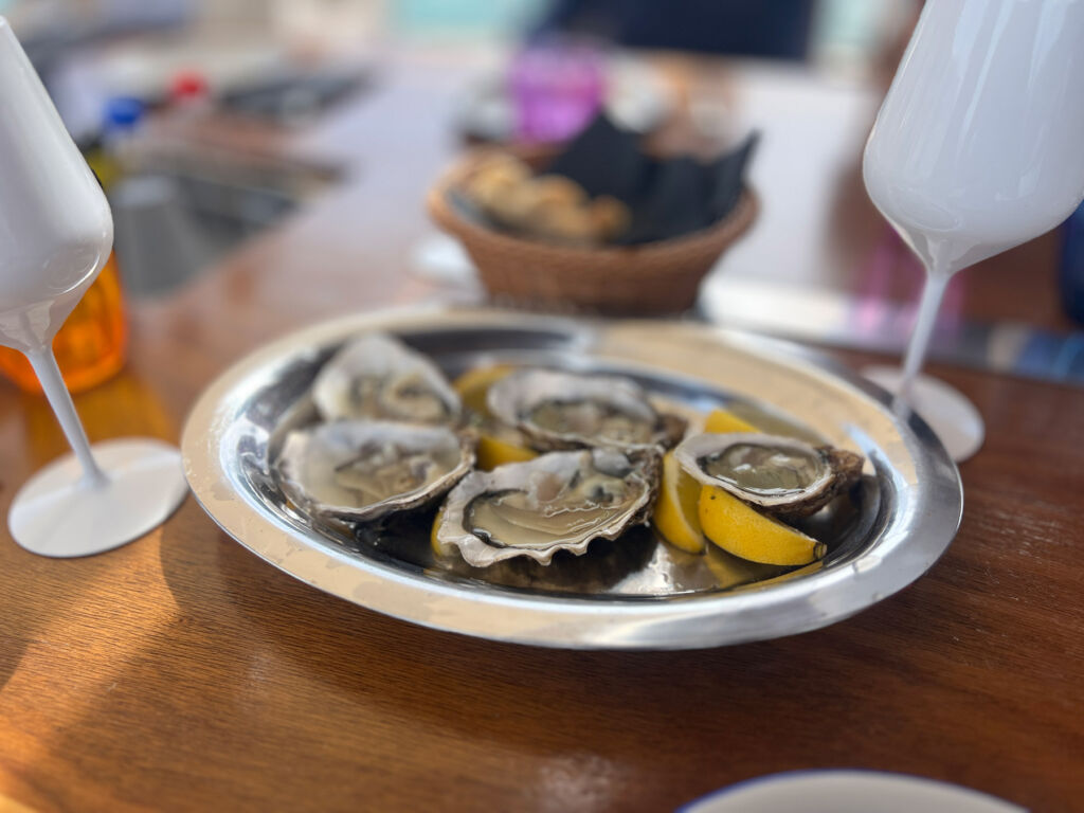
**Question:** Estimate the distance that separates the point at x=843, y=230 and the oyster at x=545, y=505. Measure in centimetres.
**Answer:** 45.9 centimetres.

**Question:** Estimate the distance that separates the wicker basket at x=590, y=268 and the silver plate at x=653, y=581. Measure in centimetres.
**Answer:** 21.9 centimetres.

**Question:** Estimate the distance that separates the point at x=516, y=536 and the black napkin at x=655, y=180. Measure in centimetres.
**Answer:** 35.2 centimetres.

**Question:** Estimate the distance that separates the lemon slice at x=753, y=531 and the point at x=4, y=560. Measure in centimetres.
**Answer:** 35.1 centimetres.

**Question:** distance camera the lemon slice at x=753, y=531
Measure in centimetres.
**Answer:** 49.8 centimetres.

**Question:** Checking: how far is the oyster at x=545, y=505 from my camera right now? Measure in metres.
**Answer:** 0.535 metres.

